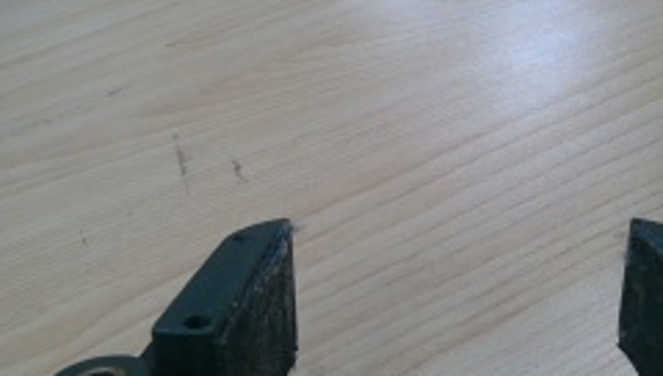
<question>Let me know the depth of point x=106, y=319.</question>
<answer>0.210 m</answer>
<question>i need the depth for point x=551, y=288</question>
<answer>0.177 m</answer>
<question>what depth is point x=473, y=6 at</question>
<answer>0.300 m</answer>
